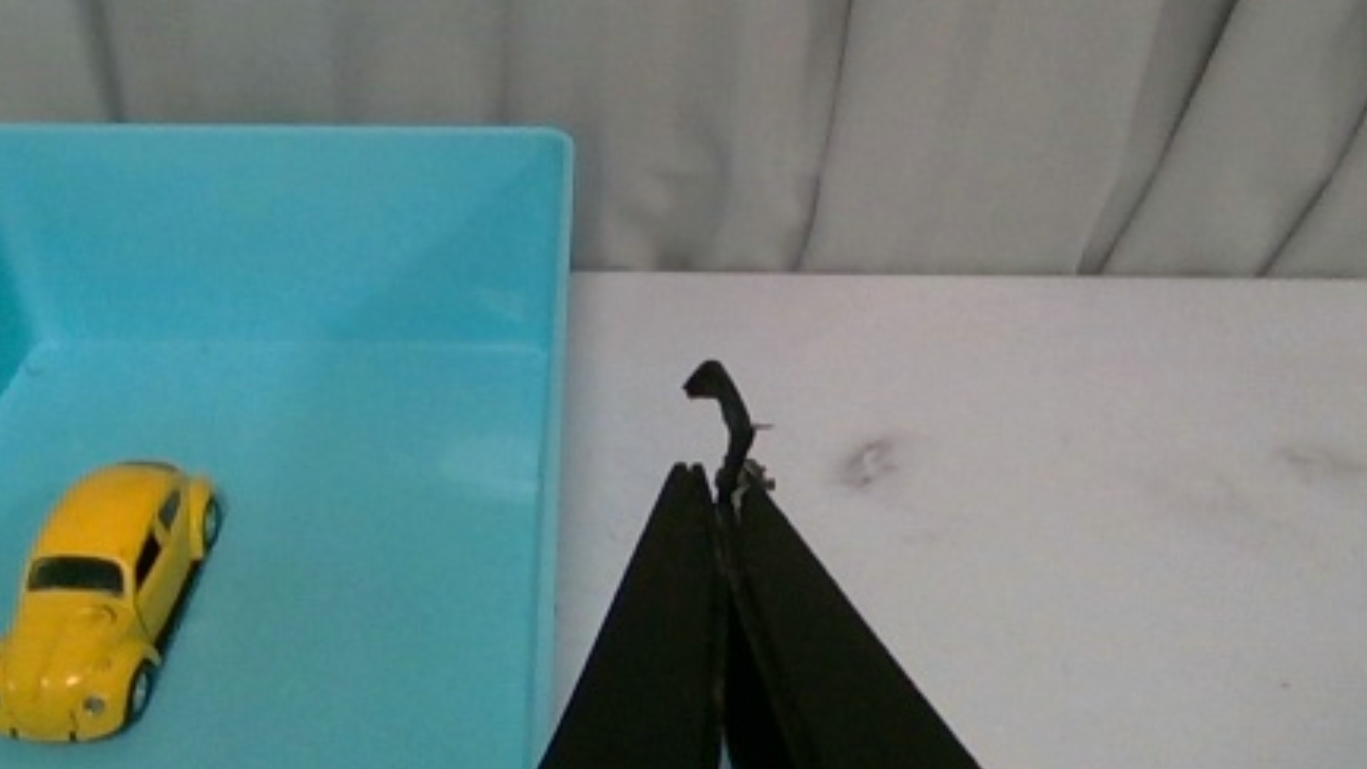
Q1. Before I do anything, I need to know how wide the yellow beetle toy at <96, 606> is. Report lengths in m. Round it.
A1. 0.05m

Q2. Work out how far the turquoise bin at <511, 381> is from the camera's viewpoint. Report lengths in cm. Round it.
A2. 52cm

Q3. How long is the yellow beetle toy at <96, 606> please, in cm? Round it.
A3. 9cm

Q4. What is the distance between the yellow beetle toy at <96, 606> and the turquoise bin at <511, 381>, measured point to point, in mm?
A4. 195mm

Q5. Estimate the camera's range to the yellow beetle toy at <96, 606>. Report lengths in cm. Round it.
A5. 37cm

